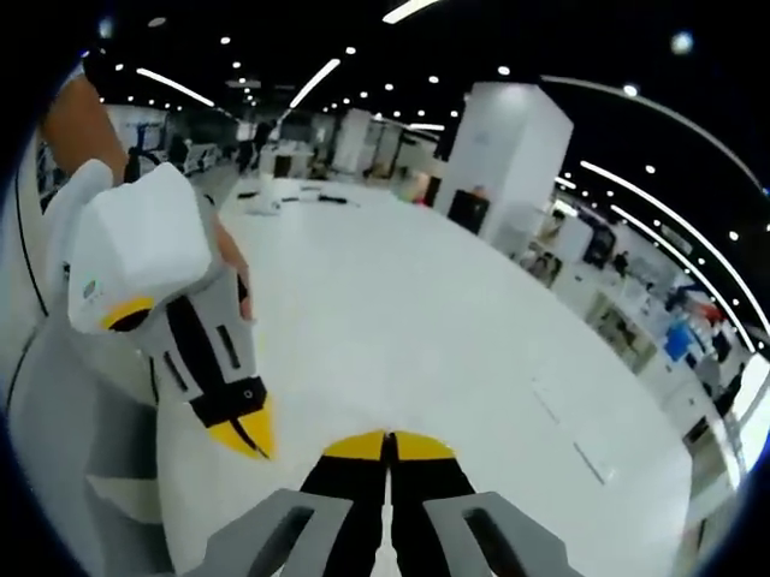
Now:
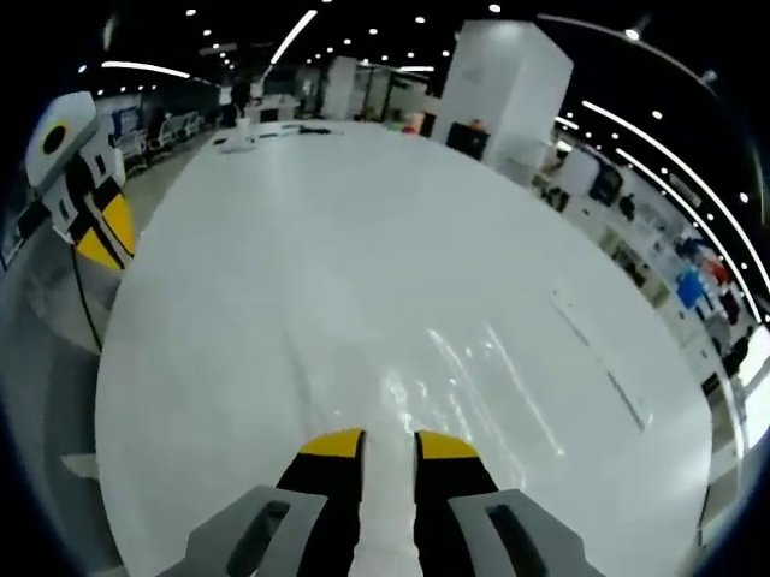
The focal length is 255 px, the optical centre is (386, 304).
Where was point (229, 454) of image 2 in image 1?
hidden
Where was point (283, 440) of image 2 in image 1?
hidden
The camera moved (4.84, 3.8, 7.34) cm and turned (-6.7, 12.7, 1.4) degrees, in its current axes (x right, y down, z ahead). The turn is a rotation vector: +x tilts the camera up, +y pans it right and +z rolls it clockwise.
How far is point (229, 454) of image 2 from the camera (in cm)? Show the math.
Same point in image 1: hidden, so can't triangulate
Depth by eye: about 12.9 cm
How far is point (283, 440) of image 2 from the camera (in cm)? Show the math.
Same point in image 1: hidden, so can't triangulate
Depth by eye: about 14.8 cm
